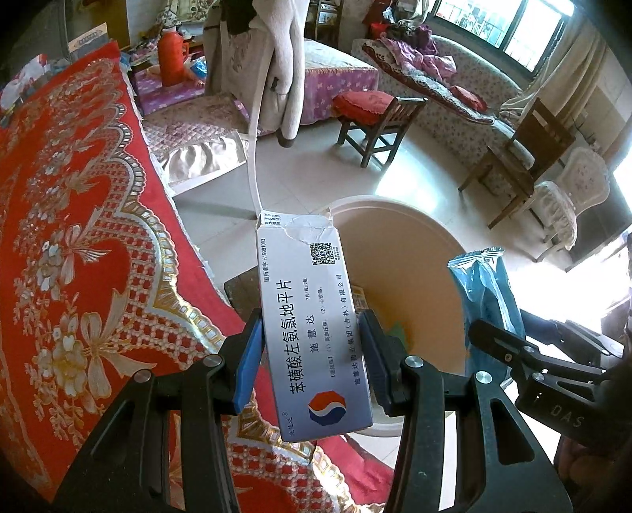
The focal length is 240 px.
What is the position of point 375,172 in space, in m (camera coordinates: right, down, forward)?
(0.371, -0.510, 1.358)

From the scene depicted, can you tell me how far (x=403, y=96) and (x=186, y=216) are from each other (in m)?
1.941

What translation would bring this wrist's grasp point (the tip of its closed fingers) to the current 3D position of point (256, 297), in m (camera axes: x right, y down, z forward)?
(-0.102, 0.038, 0.300)

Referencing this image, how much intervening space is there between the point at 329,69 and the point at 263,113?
87.3 cm

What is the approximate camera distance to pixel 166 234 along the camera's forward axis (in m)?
0.178

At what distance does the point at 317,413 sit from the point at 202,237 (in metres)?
1.014

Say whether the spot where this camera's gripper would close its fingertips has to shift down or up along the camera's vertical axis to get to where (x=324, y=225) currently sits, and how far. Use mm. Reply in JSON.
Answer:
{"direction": "up", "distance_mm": 52}

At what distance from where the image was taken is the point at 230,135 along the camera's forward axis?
65.5cm

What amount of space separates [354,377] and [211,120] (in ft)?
2.751

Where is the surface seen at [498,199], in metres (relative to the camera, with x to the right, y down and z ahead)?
(1.528, -0.477, 1.531)

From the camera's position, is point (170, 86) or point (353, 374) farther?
point (170, 86)

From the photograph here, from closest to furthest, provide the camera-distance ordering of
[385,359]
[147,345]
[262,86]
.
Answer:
[385,359], [147,345], [262,86]

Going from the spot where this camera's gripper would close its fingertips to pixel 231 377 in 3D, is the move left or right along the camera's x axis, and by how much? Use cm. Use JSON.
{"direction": "left", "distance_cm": 2.7}

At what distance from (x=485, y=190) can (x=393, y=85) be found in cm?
119.7

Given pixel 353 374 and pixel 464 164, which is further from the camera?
pixel 464 164

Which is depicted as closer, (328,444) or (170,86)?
(328,444)

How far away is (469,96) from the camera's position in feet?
4.594

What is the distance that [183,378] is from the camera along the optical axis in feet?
0.213

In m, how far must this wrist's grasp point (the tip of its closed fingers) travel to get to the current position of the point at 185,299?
0.092

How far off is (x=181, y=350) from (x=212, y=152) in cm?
66.0

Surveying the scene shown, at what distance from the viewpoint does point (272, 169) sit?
1.212 meters

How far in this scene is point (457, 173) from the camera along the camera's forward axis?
5.085ft

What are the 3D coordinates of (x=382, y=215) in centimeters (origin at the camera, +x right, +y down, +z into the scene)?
(8.8, -5.3, 29.2)

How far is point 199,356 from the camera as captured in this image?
133 millimetres

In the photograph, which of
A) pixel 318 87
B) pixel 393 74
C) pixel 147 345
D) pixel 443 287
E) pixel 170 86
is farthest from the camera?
pixel 393 74

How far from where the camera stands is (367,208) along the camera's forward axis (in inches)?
11.09

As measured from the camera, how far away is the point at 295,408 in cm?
9.2
